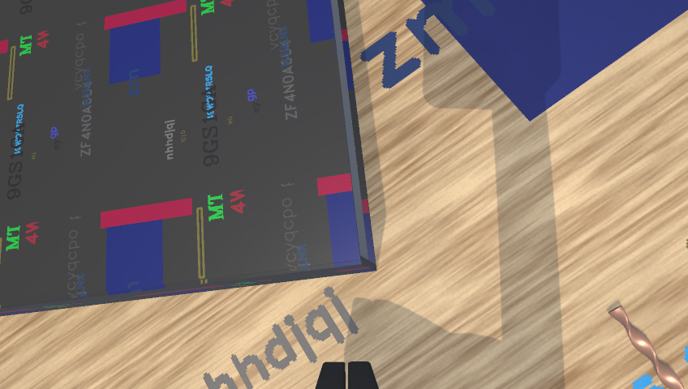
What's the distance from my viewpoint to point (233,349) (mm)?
~139 millimetres
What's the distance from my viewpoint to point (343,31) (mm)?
~154 millimetres
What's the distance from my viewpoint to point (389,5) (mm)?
~154 millimetres
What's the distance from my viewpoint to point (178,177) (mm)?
~119 millimetres
